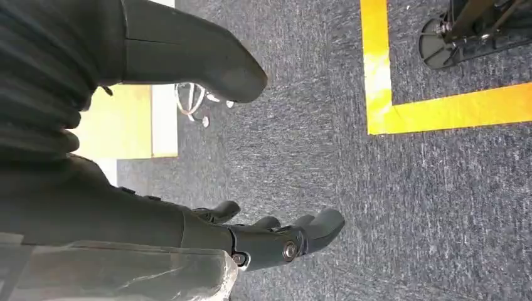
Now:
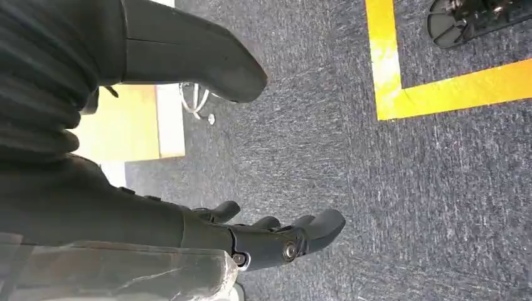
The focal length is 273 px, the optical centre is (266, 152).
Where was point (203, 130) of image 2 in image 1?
[197, 132]
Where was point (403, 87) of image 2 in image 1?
[394, 103]
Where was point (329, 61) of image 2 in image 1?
[324, 73]
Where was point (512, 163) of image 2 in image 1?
[493, 185]
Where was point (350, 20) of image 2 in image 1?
[345, 34]
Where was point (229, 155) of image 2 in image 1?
[221, 159]
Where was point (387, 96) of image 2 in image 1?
[378, 111]
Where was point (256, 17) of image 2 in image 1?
[255, 24]
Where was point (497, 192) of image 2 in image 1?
[478, 212]
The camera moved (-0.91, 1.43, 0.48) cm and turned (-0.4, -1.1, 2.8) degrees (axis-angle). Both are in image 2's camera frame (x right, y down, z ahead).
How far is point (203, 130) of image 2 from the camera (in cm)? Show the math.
In image 1: (197, 132)
Lens distortion: small
Corrected for the turn = (197, 132) rotated by (0.4, 1.1, -2.8) degrees = (202, 133)
Shift in y = 133 - 130 = 3 px, too small to triangulate
Estimated depth ~ 115.3 cm
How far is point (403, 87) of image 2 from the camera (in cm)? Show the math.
In image 1: (394, 103)
Lens distortion: small
Corrected for the turn = (394, 103) rotated by (0.4, 1.1, -2.8) degrees = (398, 94)
Shift in y = 94 - 87 = 7 px, too small to triangulate
Estimated depth ~ 53.8 cm
